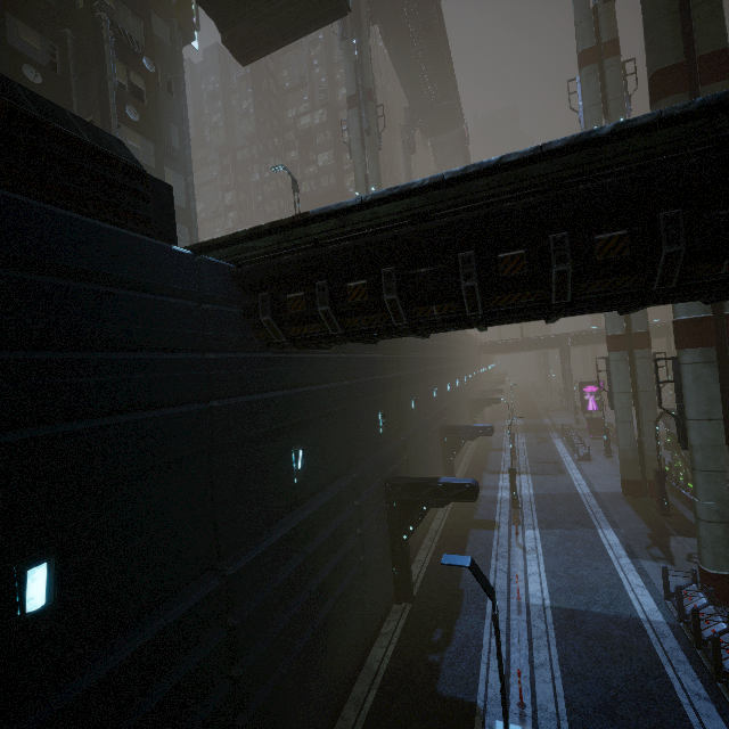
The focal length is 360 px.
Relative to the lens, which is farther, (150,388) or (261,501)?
(261,501)

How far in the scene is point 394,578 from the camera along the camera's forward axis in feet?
47.6

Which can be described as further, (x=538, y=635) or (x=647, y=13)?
(x=647, y=13)

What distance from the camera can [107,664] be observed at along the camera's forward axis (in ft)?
15.8

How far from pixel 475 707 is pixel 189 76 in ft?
263

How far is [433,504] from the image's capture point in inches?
557

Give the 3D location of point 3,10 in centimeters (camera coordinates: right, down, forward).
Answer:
(-1247, -1224, 1261)

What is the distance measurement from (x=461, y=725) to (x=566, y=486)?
19.7 meters

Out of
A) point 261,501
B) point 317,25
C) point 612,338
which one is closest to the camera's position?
point 261,501

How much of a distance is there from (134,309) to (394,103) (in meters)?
83.9

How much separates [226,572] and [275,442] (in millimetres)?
2821

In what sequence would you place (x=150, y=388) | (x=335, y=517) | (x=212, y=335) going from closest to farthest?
(x=150, y=388) → (x=212, y=335) → (x=335, y=517)

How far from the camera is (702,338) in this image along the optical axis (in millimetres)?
12789

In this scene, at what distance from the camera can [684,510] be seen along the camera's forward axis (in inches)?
798

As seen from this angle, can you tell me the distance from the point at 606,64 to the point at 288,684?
33769 mm

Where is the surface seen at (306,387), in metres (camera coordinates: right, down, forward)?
(-1.59, 0.65, 10.07)

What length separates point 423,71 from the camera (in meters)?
38.8

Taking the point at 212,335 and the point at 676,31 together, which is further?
the point at 676,31

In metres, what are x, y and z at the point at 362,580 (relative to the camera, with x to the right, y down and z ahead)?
(-0.06, 7.15, 12.07)

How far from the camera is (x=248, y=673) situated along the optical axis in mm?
7027

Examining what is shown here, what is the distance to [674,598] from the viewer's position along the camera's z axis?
43.3 ft

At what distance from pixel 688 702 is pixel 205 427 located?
14041 millimetres

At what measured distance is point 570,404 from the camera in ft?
178
